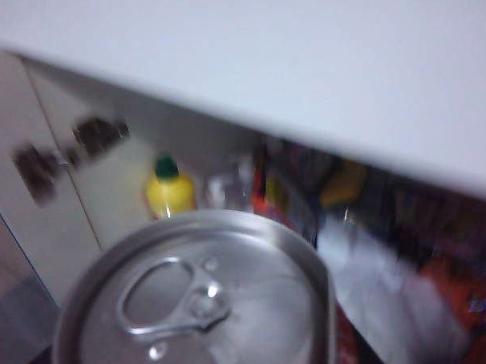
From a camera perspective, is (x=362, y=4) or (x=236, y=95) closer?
(x=362, y=4)

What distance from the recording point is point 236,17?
153 millimetres

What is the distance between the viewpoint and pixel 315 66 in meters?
0.145

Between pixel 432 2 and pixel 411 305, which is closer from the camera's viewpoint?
pixel 432 2

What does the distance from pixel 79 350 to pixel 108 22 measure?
16.9 centimetres

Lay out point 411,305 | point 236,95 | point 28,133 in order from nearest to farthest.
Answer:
1. point 236,95
2. point 28,133
3. point 411,305

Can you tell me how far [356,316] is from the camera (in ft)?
1.859

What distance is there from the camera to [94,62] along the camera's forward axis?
22.1 cm

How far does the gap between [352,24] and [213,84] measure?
74 mm

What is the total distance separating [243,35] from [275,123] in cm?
4.1

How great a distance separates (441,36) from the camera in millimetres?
116

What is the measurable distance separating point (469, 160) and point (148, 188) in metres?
0.424

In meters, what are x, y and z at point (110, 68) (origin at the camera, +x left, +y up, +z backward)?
(0.077, 0.066, -0.216)

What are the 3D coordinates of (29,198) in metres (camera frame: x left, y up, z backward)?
(0.231, -0.018, -0.402)

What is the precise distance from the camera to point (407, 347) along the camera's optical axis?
527 millimetres

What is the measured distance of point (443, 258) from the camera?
24.39 inches

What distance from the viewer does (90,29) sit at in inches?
8.13

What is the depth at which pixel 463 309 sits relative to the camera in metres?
0.551

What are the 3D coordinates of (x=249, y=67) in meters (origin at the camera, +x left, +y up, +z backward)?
(-0.003, 0.051, -0.162)

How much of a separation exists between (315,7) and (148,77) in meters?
0.105

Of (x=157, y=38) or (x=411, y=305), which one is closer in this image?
(x=157, y=38)

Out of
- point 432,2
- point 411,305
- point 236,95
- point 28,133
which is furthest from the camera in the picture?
point 411,305

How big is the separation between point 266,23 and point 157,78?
7.7 centimetres
